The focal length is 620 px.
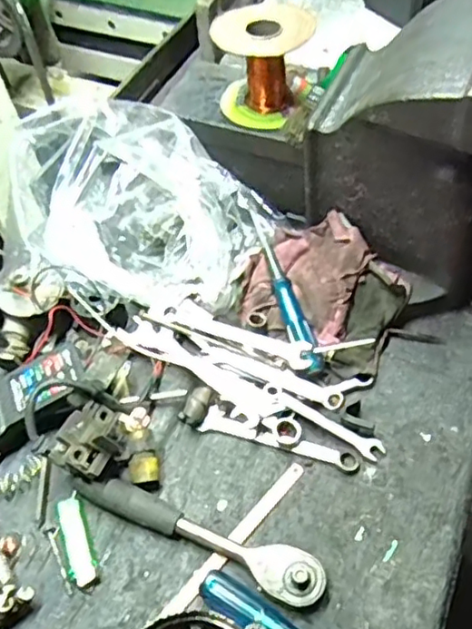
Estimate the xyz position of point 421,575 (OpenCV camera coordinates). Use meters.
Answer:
(0.159, 0.224, 0.500)

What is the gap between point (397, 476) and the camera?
0.554 m

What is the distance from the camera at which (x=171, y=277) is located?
2.338ft

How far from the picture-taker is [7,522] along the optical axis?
1.841ft

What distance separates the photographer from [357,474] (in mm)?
560

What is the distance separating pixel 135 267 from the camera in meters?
0.748

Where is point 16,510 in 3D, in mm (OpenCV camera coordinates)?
(-200, 182, 574)

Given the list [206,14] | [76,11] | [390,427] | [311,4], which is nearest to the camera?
[390,427]

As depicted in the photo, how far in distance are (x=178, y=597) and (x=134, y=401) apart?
193mm

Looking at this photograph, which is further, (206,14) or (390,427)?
(206,14)

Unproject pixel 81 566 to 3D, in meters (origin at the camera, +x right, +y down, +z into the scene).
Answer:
(-0.131, 0.217, 0.523)

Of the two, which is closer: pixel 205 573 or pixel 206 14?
pixel 205 573

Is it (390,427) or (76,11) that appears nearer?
(390,427)

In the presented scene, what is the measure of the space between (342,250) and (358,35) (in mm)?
562

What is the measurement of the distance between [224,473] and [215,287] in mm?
212

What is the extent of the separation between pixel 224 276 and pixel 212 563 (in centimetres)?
29.5

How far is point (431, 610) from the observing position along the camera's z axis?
18.99 inches

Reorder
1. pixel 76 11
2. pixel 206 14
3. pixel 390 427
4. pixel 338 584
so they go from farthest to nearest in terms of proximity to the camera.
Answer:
pixel 76 11 → pixel 206 14 → pixel 390 427 → pixel 338 584

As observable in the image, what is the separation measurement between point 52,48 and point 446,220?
77.8cm

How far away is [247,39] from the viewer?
60.4 centimetres

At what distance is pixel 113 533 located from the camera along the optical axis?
0.551 meters

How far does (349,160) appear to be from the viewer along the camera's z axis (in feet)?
1.920

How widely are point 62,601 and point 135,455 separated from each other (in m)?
0.136
